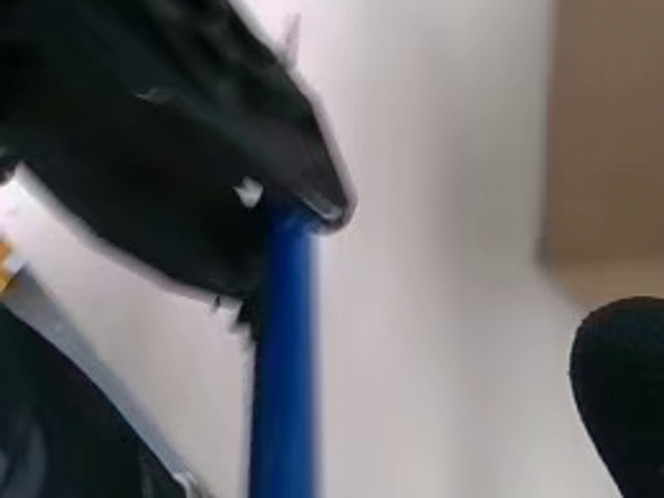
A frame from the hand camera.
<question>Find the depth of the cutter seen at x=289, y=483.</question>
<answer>Around 12.1 cm.</answer>
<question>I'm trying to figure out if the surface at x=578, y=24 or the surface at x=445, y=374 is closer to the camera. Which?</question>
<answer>It looks like the surface at x=578, y=24 is nearer.</answer>
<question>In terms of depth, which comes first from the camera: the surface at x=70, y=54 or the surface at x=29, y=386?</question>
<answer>The surface at x=70, y=54 is in front.</answer>
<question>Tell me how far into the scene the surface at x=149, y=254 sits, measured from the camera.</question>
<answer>14.5 cm from the camera.</answer>
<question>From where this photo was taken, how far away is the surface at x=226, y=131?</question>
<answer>It's about 13.3 cm away.</answer>
